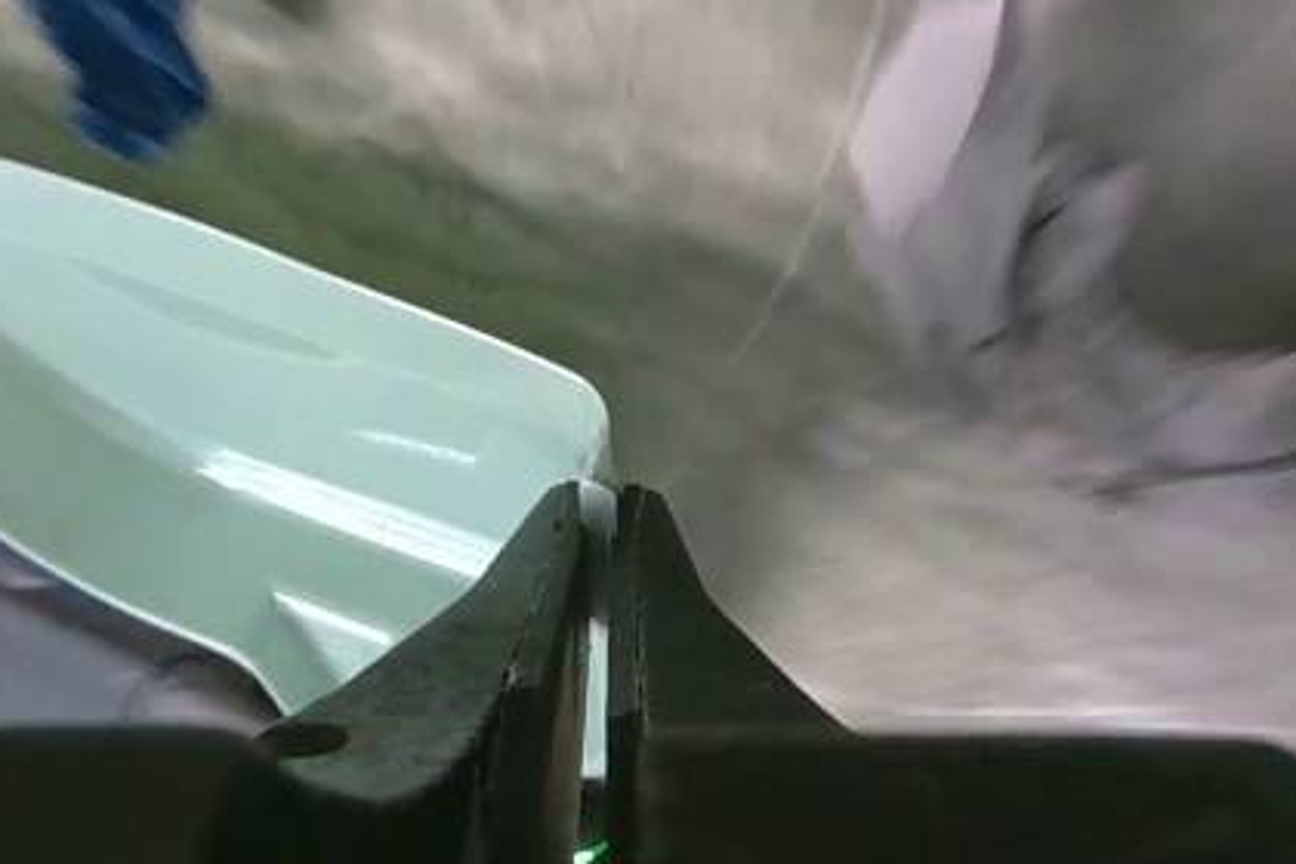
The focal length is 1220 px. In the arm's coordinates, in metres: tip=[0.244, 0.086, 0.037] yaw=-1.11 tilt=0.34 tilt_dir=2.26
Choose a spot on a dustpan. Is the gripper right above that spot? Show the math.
Dustpan: at (100, 402)
Going straight down, the gripper lands at: (678, 340)
Offset right in the image ≈ -0.088 m
Offset up in the image ≈ -0.026 m
Image right, in the arm's axes = (cos(yaw), sin(yaw)) = (cos(-1.11), sin(-1.11)) = (0.445, -0.896)
Image up, in the arm's axes = (-sin(yaw), cos(yaw)) = (0.896, 0.445)
Move = offset right × image right + offset up × image up = -0.088 × (0.445, -0.896) + (-0.026) × (0.896, 0.445) = (-0.062, 0.067) m
Target = tip + move = (0.244, 0.086) + (-0.062, 0.067) = (0.182, 0.153) m
Distance to move = √((-0.062)² + 0.067²) = 0.091 m
Lined up (within 0.02 m)? 0.091 ≥ 0.02, so no
